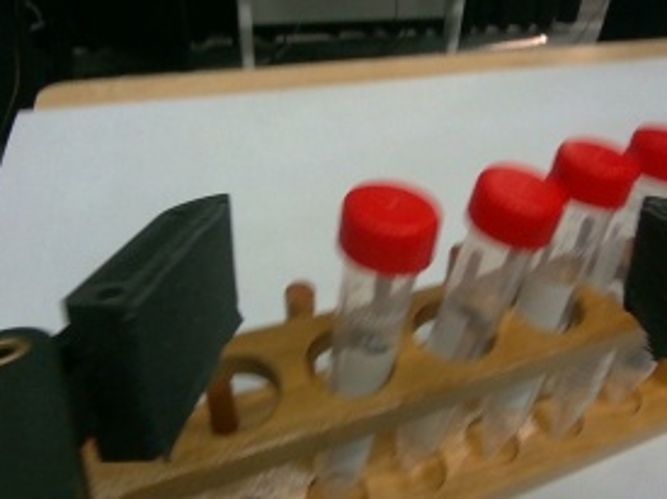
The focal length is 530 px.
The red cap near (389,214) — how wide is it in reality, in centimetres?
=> Maybe 1.9 cm.
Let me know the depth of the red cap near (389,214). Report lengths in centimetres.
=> I'd say 10.3 cm.
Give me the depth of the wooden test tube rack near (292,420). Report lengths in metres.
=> Maybe 0.119 m.
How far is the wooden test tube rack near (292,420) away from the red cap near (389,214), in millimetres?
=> 54 mm or so.
